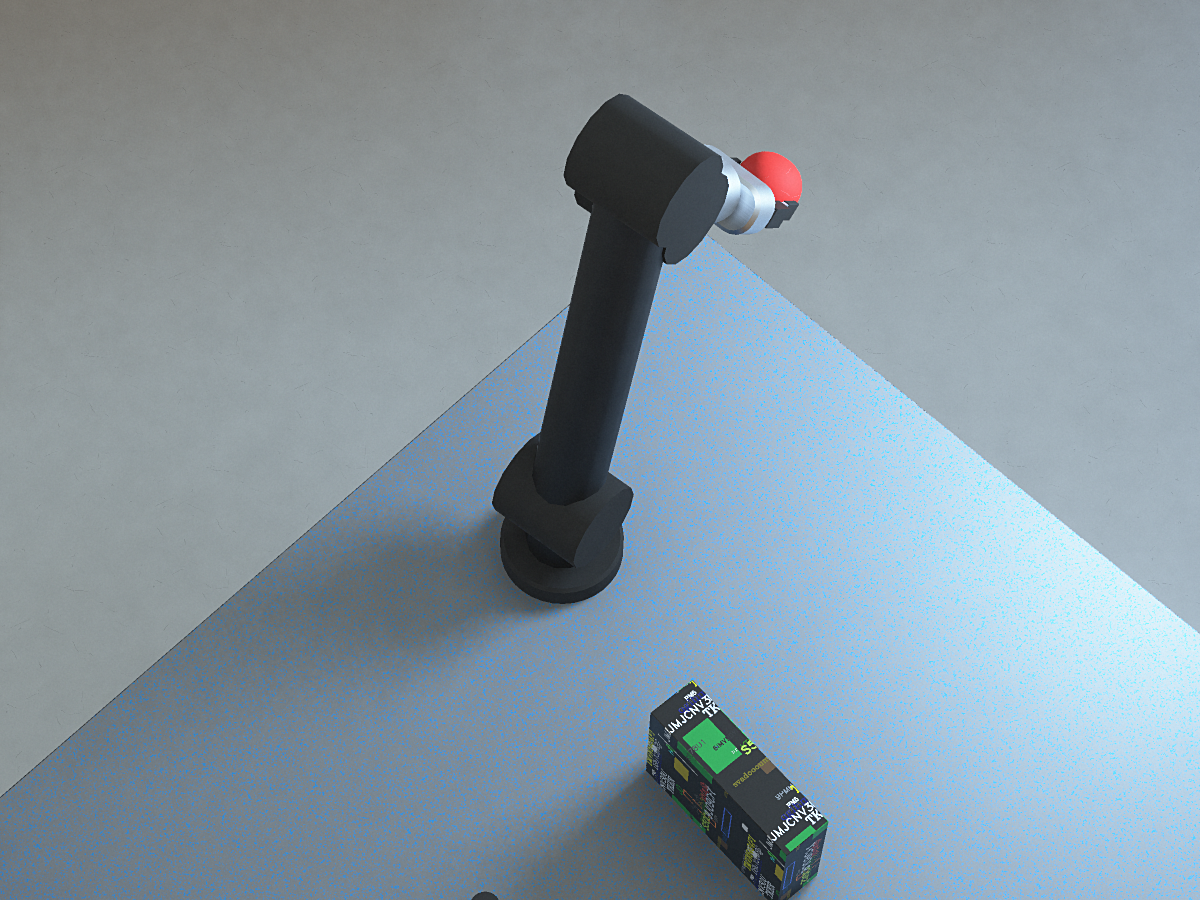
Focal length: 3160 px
3D distance between the surface at (577, 576) and the box at (735, 793) ... 0.38 m
point-to-point distance the surface at (633, 630)–the surface at (759, 859) ... 0.34 m
depth at the box at (735, 793) ... 3.33 m
